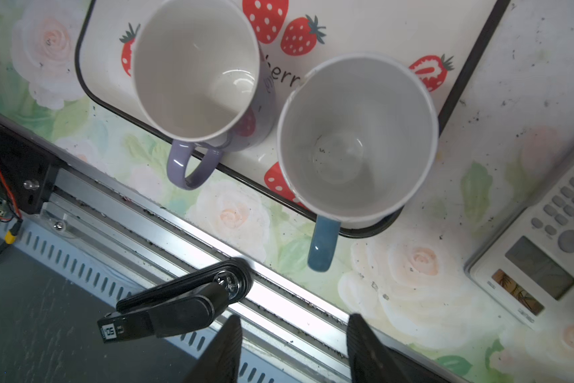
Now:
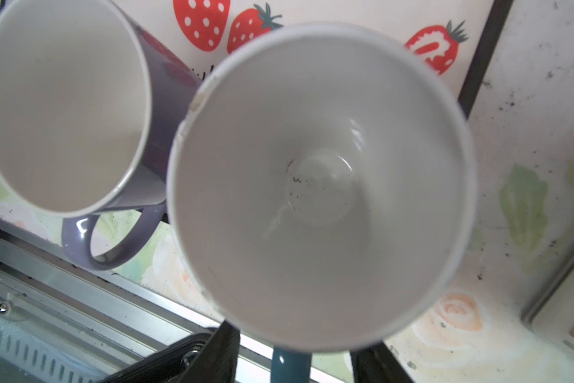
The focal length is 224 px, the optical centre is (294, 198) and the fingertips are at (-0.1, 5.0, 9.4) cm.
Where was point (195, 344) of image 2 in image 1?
[225, 267]
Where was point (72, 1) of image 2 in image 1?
[212, 1]
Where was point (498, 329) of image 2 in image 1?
[448, 275]
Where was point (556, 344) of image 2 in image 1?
[482, 285]
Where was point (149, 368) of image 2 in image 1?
[184, 283]
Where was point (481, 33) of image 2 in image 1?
[463, 67]
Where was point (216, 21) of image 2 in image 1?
[274, 21]
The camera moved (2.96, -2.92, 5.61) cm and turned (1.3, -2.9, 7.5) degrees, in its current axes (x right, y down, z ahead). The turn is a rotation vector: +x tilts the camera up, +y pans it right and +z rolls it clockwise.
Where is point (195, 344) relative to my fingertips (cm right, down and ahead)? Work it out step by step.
In image 1: (225, 267)
Lens distortion: small
Without the rotation = (225, 267) rotated by (-1.3, 2.9, -7.5) degrees = (247, 279)
Parallax in y = 279 - 344 = -65 px
Pixels from centre = 279 - 198 = 81 px
Depth = (focal length · move down - pixels from centre · move ahead) / parallax = (224 · (-2.92) - 81 · 5.61) / (-65) = (-654.08 - 454.41) / (-65) = -1108.49 / (-65) = 17.1 cm
Right of the camera ≈ -7.5 cm
Down from the camera ≈ 10.4 cm
Offset = (right, down, depth) - fingertips = (-7.5, 10.4, 17.1) - (-0.1, 5.0, 9.4) = (-7.4, 5.4, 7.7) cm
Would closing now pinch that exact spot? no
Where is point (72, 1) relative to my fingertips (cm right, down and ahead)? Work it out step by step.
In image 1: (212, 1)
Lens distortion: small
Without the rotation = (212, 1) rotated by (-1.3, 2.9, -7.5) degrees = (202, 25)
Parallax in x = 202 - 72 = 130 px
Pixels from centre = 202 - 294 = -92 px
Depth = (focal length · move right - pixels from centre · move ahead) / parallax = (224 · 2.96 - (-92) · 5.61) / 130 = (663.04 - (-516.12)) / 130 = 1179.16 / 130 = 9.1 cm
Right of the camera ≈ -8.9 cm
Down from the camera ≈ -7.5 cm
Offset = (right, down, depth) - fingertips = (-8.9, -7.5, 9.1) - (-0.1, 5.0, 9.4) = (-8.8, -12.5, -0.3) cm
Would closing now pinch that exact spot? no
